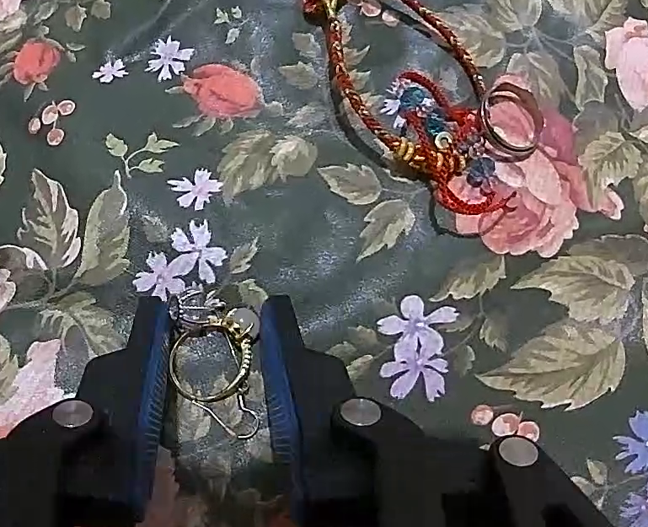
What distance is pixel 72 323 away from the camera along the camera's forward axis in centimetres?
11.6

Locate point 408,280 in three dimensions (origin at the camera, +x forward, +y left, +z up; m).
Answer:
(0.132, -0.022, -0.005)

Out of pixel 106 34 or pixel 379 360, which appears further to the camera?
pixel 106 34

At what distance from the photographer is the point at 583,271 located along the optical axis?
12.0 cm

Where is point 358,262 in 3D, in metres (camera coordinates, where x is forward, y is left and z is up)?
(0.134, -0.009, 0.000)

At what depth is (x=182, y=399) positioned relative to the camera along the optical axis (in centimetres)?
11.7

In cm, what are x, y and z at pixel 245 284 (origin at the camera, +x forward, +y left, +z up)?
(12.7, 1.9, -0.5)

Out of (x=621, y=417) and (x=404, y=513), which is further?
(x=621, y=417)

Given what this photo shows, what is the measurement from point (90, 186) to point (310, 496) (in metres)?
0.099

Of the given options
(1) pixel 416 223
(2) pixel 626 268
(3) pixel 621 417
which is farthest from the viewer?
(1) pixel 416 223

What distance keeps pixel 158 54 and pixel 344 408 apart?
4.80 inches

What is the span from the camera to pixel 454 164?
142 millimetres

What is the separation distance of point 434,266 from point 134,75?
10.4 centimetres

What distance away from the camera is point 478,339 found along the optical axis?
0.120 meters

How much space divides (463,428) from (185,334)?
68 mm

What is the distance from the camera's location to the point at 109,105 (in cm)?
13.9

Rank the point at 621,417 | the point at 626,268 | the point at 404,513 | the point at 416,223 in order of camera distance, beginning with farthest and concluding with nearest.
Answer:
1. the point at 416,223
2. the point at 626,268
3. the point at 621,417
4. the point at 404,513

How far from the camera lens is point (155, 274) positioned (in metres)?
0.124

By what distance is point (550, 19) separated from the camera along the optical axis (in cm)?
15.0

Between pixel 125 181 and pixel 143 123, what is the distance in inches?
0.80

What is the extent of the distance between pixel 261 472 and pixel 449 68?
12.4 cm

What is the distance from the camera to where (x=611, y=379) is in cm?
10.2
